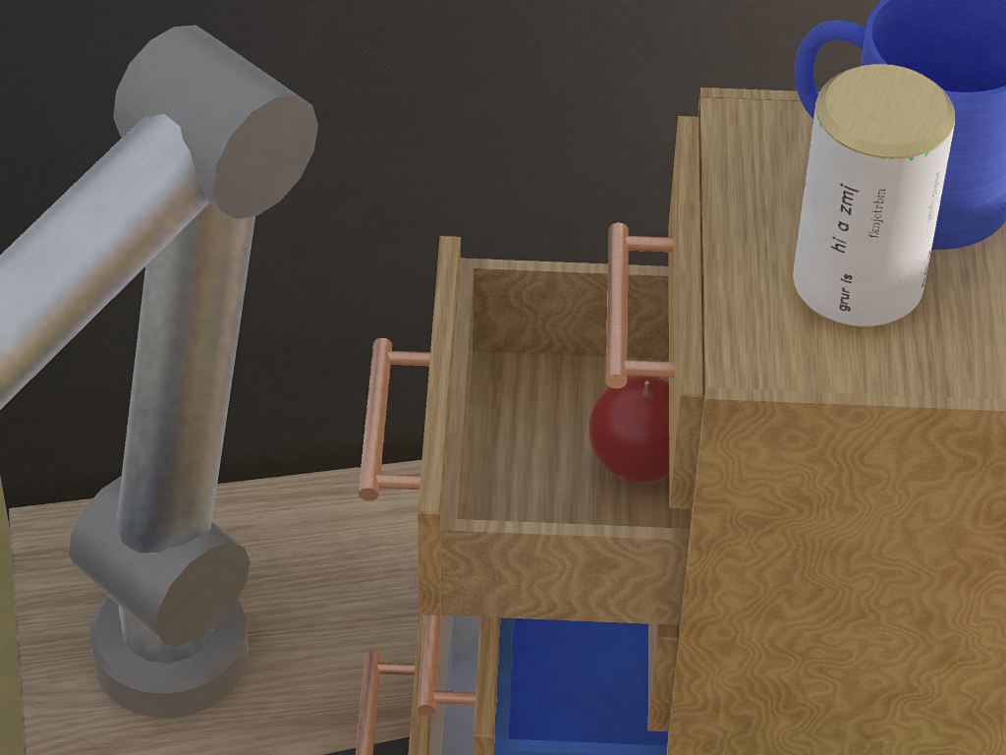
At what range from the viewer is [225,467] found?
6.748 ft

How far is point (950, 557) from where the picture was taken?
1.390m

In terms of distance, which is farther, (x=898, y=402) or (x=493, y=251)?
(x=493, y=251)

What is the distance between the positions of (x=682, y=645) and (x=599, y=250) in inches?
21.93

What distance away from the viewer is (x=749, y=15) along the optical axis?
5.960ft

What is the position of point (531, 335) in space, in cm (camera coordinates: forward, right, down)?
(158.3, 1.7, -2.5)

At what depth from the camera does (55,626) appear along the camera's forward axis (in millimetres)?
1832

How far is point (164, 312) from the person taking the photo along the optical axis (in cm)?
158.5

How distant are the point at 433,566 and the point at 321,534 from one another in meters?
0.472

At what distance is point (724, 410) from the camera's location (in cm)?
131.5

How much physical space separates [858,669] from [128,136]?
50.1cm

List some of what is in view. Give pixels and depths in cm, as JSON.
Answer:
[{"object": "can", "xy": [871, 194], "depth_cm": 127.4}]

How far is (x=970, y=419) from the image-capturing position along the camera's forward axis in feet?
4.306

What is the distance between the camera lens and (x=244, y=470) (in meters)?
2.063

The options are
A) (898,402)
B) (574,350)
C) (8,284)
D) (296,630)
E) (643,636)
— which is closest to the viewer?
(898,402)

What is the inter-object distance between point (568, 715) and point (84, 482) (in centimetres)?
54.2

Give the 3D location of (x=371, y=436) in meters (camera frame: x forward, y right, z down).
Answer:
(1.484, -0.072, 0.033)

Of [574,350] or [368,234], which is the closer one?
[574,350]
